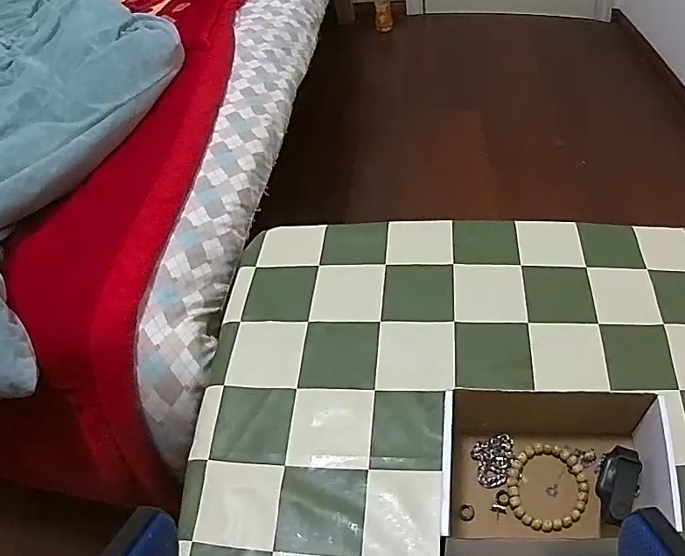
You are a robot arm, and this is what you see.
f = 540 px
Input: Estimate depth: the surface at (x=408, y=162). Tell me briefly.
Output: The depth of the surface at (x=408, y=162) is 1.463 m.
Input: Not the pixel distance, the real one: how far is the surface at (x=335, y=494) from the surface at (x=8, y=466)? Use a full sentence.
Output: From the surface at (x=335, y=494) to the surface at (x=8, y=466) it is 0.596 m.
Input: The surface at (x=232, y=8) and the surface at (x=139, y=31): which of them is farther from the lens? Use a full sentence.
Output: Given the surface at (x=232, y=8) and the surface at (x=139, y=31), the farther one from the lens is the surface at (x=232, y=8).
